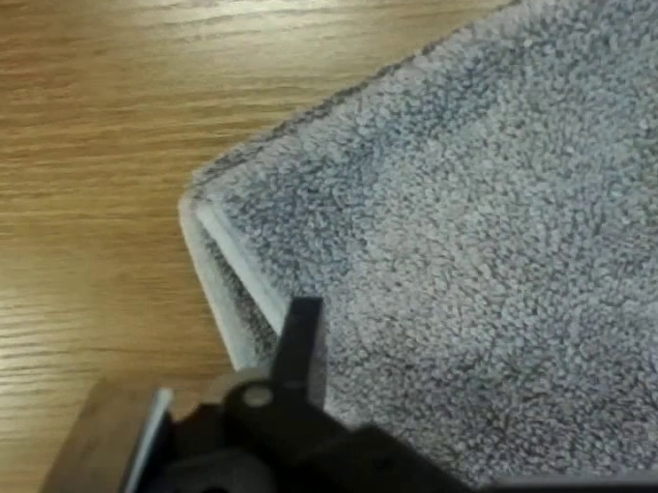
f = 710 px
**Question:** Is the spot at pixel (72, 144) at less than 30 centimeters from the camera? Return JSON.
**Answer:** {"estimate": true}

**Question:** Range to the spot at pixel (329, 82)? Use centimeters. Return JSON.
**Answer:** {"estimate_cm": 21.9}

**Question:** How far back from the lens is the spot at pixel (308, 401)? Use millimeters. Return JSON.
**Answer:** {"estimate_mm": 115}

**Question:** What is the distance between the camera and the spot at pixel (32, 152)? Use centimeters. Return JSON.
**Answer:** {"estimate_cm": 24.6}

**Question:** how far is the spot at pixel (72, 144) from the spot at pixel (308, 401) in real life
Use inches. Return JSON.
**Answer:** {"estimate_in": 6.3}

